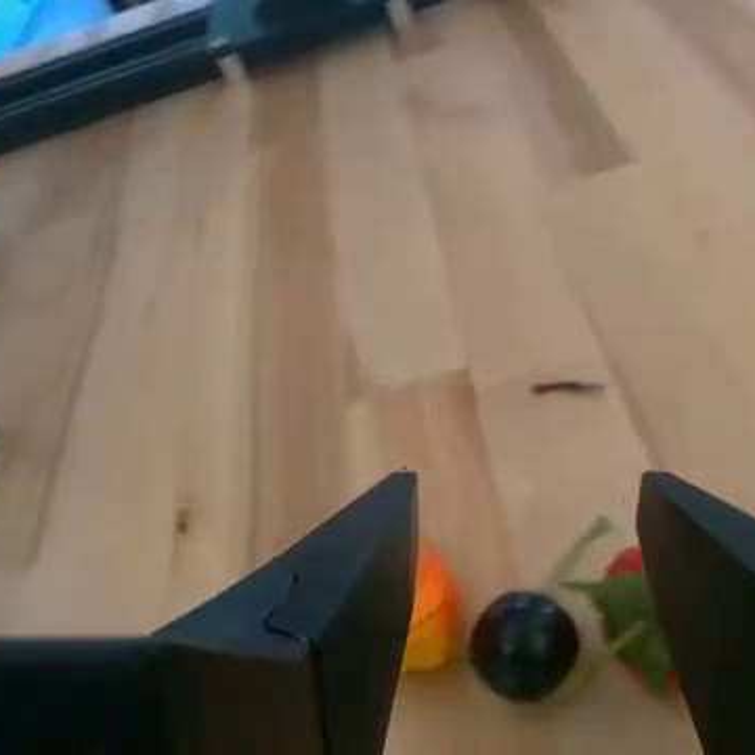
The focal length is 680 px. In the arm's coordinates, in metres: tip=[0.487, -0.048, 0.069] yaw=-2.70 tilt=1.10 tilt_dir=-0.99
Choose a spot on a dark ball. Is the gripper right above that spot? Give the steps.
Dark ball: at (523, 640)
Going straight down, the gripper lands at: (603, 662)
Gap right in the image ≈ -0.014 m
Gap up in the image ≈ -0.002 m
Image right, in the arm's axes = (cos(yaw), sin(yaw)) = (cos(-2.70), sin(-2.70)) = (-0.904, -0.427)
Image up, in the arm's axes = (-sin(yaw), cos(yaw)) = (0.427, -0.904)
Move = gap right · image right + gap up · image up = -0.014 · (-0.904, -0.427) + (-0.002) · (0.427, -0.904) = (0.012, 0.008) m
New position = tip + move = (0.487, -0.048) + (0.012, 0.008) = (0.499, -0.040) m
Length of the move = √(0.012² + 0.008²) = 0.014 m
Lined up (within 0.02 m)? 0.014 < 0.02, so yes
